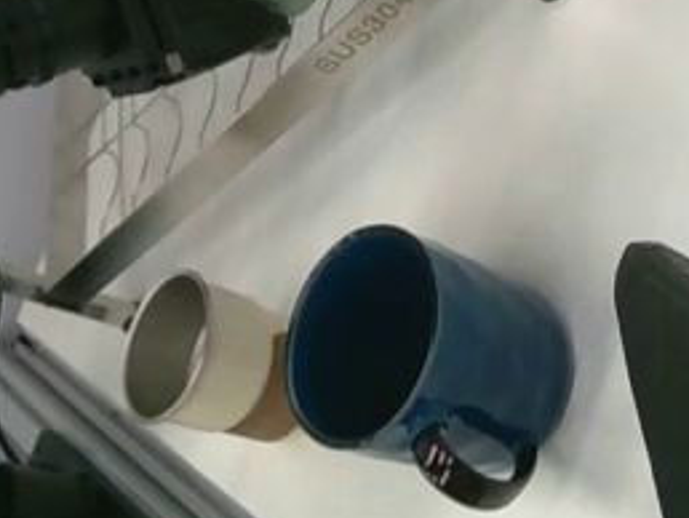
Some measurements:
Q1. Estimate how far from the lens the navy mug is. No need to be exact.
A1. Around 37 cm

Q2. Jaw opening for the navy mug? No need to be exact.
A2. Around 8 cm

